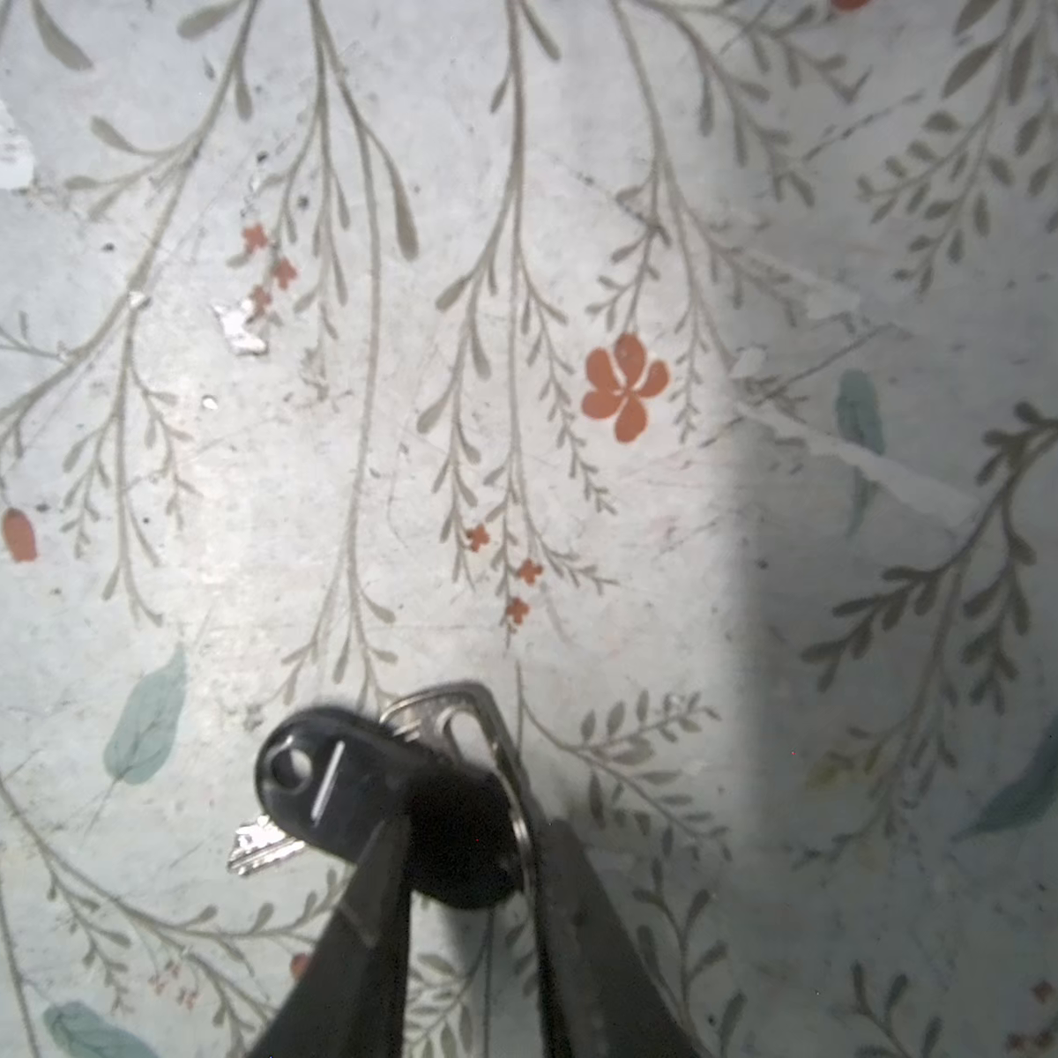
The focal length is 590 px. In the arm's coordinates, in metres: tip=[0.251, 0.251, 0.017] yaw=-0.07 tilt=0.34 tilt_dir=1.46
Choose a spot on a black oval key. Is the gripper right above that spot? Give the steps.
Black oval key: at (358, 787)
Where the gripper would land: (468, 832)
Gap right in the image ≈ -0.019 m
Gap up in the image ≈ 0.009 m
Image right, in the arm's axes = (cos(yaw), sin(yaw)) = (cos(-0.07), sin(-0.07)) = (0.998, -0.070)
Image up, in the arm's axes = (-sin(yaw), cos(yaw)) = (0.070, 0.998)
Move = gap right * image right + gap up * image up = -0.019 * (0.998, -0.070) + 0.009 * (0.070, 0.998) = (-0.018, 0.010) m
Goal = tip + move = (0.251, 0.251) + (-0.018, 0.010) = (0.233, 0.261) m
Distance to move = sqrt((-0.018)^2 + 0.010^2) = 0.021 m
Lined up (within 0.02 m)? 0.021 >= 0.02, so no
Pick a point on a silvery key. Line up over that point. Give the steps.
Silvery key: at (261, 843)
Where the gripper would land: (468, 832)
Gap right in the image ≈ -0.037 m
Gap up in the image ≈ -0.005 m
Image right, in the arm's axes = (cos(yaw), sin(yaw)) = (cos(-0.07), sin(-0.07)) = (0.998, -0.070)
Image up, in the arm's axes = (-sin(yaw), cos(yaw)) = (0.070, 0.998)
Move = gap right * image right + gap up * image up = -0.037 * (0.998, -0.070) + (-0.005) * (0.070, 0.998) = (-0.037, -0.002) m
Goal = tip + move = (0.251, 0.251) + (-0.037, -0.002) = (0.214, 0.249) m
Distance to move = sqrt((-0.037)^2 + (-0.002)^2) = 0.037 m
Lined up before moving (within 0.02 m)? 0.037 >= 0.02, so no
